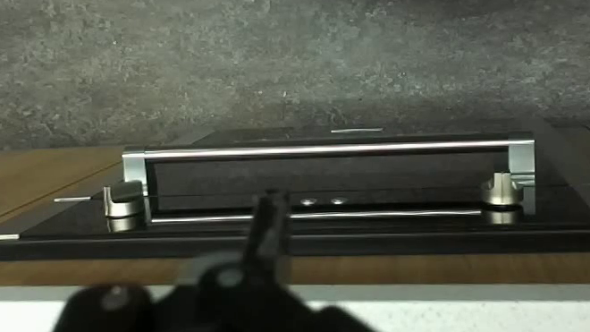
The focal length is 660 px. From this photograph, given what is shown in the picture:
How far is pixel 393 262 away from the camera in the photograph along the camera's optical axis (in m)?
0.527

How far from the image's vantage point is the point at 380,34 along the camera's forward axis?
48.03 inches

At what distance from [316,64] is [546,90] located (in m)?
0.433

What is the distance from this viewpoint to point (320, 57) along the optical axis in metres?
1.255

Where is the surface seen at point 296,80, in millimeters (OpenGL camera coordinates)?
(4, 167, -1276)

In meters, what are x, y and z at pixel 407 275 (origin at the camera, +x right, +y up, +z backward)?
(0.086, -0.083, -0.501)

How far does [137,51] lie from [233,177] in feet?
2.274

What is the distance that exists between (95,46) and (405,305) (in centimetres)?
110.9

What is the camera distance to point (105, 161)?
3.765ft

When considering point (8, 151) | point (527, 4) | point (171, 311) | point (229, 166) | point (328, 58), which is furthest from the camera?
point (8, 151)

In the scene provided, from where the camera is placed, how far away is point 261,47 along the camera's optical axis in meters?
1.277

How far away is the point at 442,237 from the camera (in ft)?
1.742

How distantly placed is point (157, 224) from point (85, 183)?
0.323 meters

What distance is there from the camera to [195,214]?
65.5cm

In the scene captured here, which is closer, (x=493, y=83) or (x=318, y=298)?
(x=318, y=298)

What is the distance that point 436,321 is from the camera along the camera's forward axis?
0.402 meters

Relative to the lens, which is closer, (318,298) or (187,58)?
(318,298)

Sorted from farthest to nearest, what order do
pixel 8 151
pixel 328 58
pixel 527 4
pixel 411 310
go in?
pixel 8 151, pixel 328 58, pixel 527 4, pixel 411 310

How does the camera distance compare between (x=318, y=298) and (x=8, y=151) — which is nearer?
(x=318, y=298)

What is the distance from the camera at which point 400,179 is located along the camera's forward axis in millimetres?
689

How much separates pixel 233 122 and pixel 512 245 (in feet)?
2.867

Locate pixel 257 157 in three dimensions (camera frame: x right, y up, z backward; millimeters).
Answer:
(-41, 10, -719)

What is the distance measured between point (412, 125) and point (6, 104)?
2.809 feet
